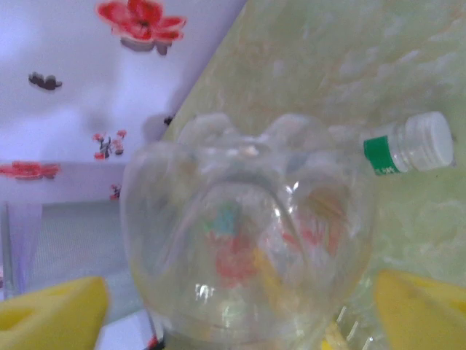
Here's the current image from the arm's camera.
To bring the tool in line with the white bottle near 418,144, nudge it right.
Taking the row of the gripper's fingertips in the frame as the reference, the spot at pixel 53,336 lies below it.
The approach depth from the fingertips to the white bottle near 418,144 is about 5 in.
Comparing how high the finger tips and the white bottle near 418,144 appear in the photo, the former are lower.
